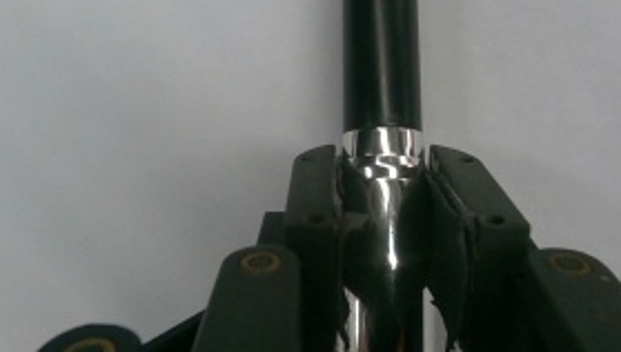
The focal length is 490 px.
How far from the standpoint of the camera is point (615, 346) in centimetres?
5.3

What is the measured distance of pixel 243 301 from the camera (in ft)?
0.207

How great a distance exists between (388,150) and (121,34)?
3.46 inches

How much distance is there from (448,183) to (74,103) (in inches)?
4.05

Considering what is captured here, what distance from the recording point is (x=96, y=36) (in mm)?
134

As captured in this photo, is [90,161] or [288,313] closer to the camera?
[288,313]

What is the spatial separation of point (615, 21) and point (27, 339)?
0.174 meters

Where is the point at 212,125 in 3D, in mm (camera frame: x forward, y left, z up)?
(129, 26, 13)

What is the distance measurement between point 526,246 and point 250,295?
41mm

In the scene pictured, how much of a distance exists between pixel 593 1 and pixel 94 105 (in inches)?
5.26

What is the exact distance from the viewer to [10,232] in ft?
0.440

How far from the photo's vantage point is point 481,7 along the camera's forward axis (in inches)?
4.79

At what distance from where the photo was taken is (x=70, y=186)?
0.435 feet

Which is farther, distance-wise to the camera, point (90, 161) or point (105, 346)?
point (90, 161)

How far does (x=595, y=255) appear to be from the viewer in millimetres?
116

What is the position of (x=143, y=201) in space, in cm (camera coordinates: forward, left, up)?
(13.0, 4.4, -0.7)

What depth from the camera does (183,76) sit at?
13.0 centimetres

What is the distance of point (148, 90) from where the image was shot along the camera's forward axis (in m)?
0.131

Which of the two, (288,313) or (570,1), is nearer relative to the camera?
(288,313)

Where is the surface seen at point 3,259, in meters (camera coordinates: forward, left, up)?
(0.134, 0.082, -0.022)

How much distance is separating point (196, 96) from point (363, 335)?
0.079m
